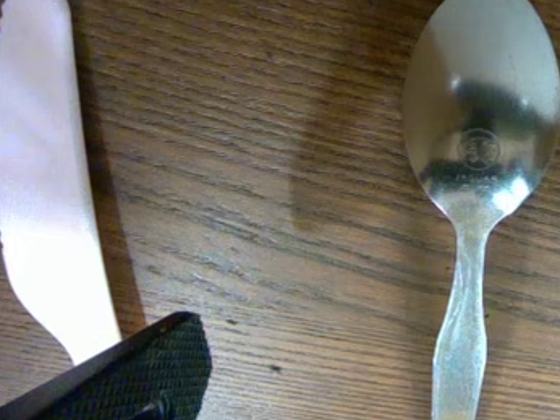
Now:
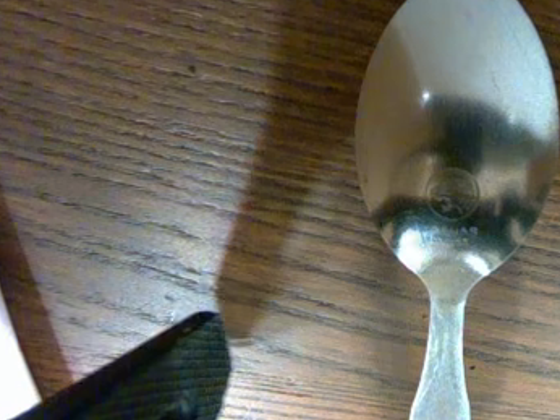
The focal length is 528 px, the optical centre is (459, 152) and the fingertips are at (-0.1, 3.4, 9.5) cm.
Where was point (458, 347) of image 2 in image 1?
[479, 283]
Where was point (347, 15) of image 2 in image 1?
[395, 13]
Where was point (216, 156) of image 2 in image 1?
[283, 126]
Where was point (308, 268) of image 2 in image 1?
[351, 223]
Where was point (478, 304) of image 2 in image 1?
[493, 257]
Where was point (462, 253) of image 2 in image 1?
[484, 198]
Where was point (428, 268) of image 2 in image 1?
[456, 210]
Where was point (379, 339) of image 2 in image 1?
[408, 289]
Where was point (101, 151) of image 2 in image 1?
[190, 122]
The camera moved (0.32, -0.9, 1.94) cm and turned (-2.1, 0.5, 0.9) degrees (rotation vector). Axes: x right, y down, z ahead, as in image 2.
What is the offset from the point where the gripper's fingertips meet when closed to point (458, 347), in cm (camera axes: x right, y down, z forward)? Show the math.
Same point in image 1: (479, 283)
Lens distortion: small
Without the rotation = (479, 283) rotated by (2.1, -0.5, -0.9) degrees = (476, 262)
Parallax in y = 262 - 347 = -85 px
Pixels from centre = 262 - 152 = 110 px
Depth = (focal length * move down - pixels from centre * move ahead) / parallax = (528 * (-0.9) - 110 * 1.94) / (-85) = (-475.2 - 213.4) / (-85) = -688.6 / (-85) = 8.1 cm
Right of the camera = (x - centre x) * depth / focal length = (458 - 459) * 8.1 / 528 = 0.0 cm
Down from the camera = (y - centre y) * depth / focal length = (347 - 152) * 8.1 / 528 = 3.0 cm
Offset = (right, down, depth) - fingertips = (0.0, 3.0, 8.1) - (-0.1, 3.4, 9.5) = (0.1, -0.4, -1.4) cm
Would the fingertips close on that exact spot? yes
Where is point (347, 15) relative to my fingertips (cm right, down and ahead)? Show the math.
Same point in image 1: (395, 13)
Lens distortion: small
Without the rotation = (395, 13) rotated by (2.1, -0.5, -0.9) degrees = (387, -7)
Parallax in x = 387 - 347 = 40 px
Pixels from centre = 387 - 459 = -72 px
Depth = (focal length * move right - pixels from centre * move ahead) / parallax = (528 * 0.32 - (-72) * 1.94) / 40 = (168.96 - (-139.68)) / 40 = 308.64 / 40 = 7.7 cm
Right of the camera = (x - centre x) * depth / focal length = (347 - 459) * 7.7 / 528 = -1.6 cm
Down from the camera = (y - centre y) * depth / focal length = (15 - 152) * 7.7 / 528 = -2.0 cm
Offset = (right, down, depth) - fingertips = (-1.6, -2.0, 7.7) - (-0.1, 3.4, 9.5) = (-1.5, -5.4, -1.8) cm
Would the fingertips close on that exact spot? no
